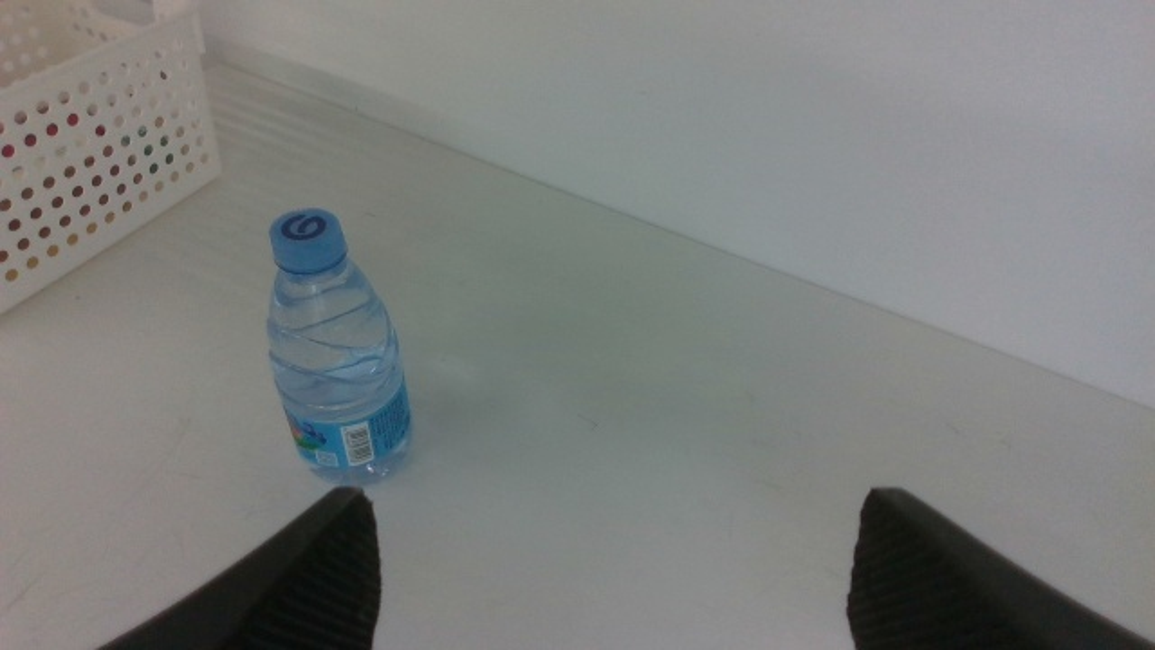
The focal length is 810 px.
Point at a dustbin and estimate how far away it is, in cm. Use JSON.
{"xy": [100, 125], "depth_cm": 55.1}
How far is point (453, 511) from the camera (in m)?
0.47
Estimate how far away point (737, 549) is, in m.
0.46
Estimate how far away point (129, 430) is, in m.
0.50
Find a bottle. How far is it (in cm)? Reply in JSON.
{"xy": [338, 362], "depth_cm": 39.7}
